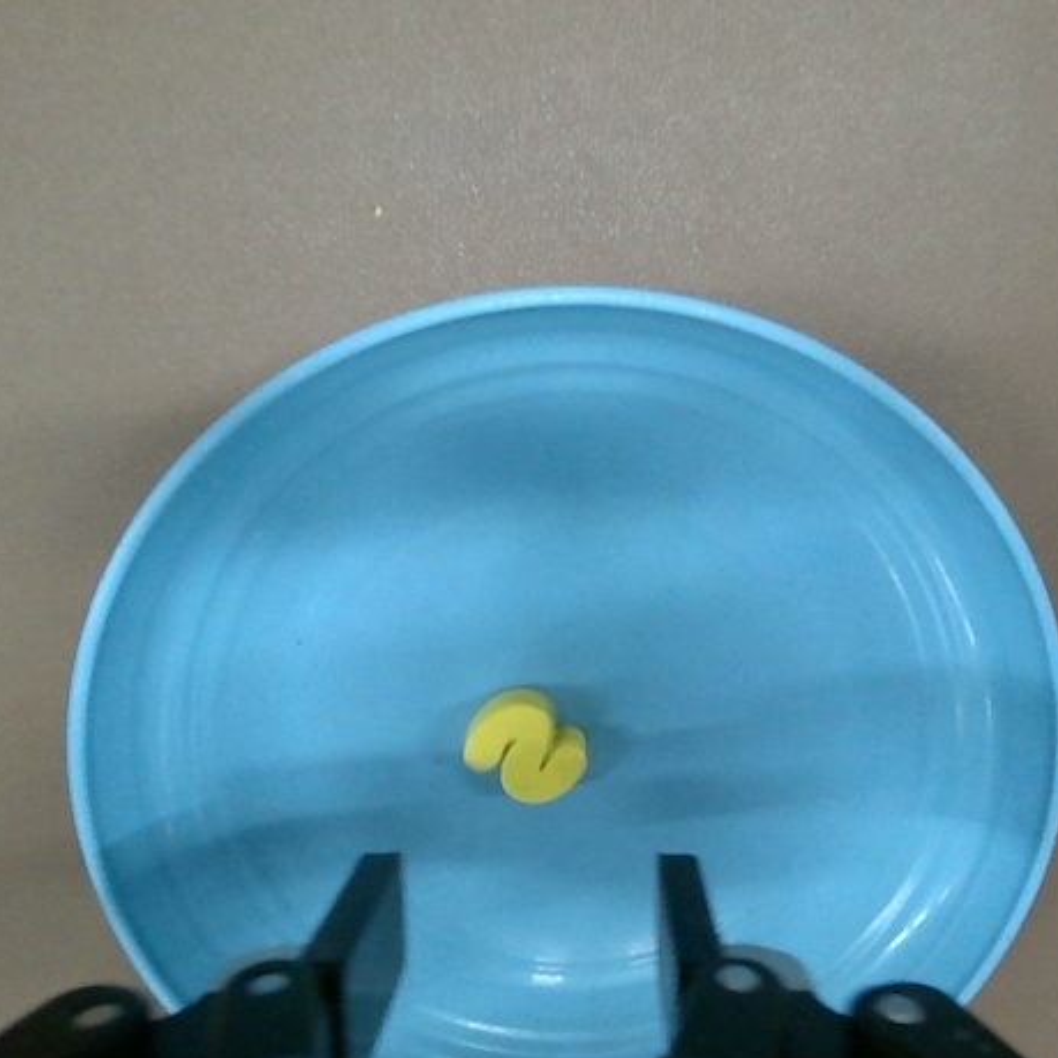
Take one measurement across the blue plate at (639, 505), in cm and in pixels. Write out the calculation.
Physical size ≈ 18.9 cm
Opposite edges: (81, 842), (1026, 551)
Size in the image = √((1026 − 81)² + (842 − 551)²) = 989 px
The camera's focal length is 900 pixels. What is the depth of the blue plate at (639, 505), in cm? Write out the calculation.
Depth = focal length × physical size ÷ size in the image = 900 × 18.9 ÷ 989 = 17.2 cm
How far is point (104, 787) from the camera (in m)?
0.175
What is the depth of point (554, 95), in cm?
16.5
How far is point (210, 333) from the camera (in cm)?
17.4
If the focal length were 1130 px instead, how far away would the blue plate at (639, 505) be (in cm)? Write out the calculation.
Depth = focal length × physical size ÷ size in the image = 1130 × 18.9 ÷ 989 = 21.6 cm
